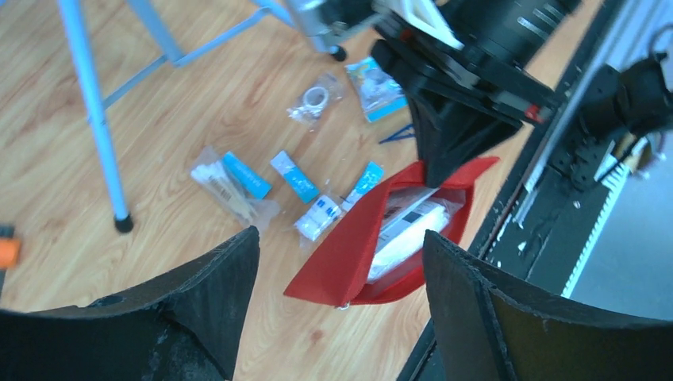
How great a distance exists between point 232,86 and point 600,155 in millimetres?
545

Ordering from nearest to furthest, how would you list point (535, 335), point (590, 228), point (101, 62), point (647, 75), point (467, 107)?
point (535, 335), point (467, 107), point (647, 75), point (101, 62), point (590, 228)

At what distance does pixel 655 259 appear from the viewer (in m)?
0.498

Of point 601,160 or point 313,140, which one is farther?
point 601,160

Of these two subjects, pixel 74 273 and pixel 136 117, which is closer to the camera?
pixel 74 273

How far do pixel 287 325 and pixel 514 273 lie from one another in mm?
314

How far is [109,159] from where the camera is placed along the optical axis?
349 millimetres

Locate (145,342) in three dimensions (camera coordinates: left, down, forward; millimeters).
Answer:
(36, 27, 61)

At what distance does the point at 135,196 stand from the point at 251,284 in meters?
0.377

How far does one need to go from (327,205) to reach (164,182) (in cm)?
21.3

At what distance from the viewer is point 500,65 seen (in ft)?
0.523

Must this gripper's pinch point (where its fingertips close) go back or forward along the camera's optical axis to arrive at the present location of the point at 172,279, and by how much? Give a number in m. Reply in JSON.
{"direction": "back", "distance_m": 0.061}

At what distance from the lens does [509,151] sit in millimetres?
502

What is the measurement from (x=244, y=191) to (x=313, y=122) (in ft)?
0.433

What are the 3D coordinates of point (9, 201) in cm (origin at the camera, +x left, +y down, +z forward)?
(40.9, 0.9, 41.6)

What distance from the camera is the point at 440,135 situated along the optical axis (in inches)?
8.41

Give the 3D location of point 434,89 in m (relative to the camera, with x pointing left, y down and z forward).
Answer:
(-0.046, -0.053, 0.173)

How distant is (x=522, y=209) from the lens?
0.489m

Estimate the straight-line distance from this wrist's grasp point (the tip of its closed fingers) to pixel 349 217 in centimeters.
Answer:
10.1

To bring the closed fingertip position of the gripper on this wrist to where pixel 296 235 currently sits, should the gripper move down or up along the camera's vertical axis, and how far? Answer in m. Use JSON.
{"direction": "down", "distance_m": 0.037}

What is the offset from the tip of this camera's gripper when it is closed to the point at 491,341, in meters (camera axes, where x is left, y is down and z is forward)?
(-0.036, 0.017, -0.070)

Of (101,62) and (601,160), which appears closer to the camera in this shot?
(101,62)

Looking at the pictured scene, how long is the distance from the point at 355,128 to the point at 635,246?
1.463ft

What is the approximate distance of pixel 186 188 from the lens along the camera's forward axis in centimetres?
44.3

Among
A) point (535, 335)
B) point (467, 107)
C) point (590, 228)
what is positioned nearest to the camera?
point (535, 335)

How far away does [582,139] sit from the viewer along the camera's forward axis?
1.666ft

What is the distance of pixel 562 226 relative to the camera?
48.7cm
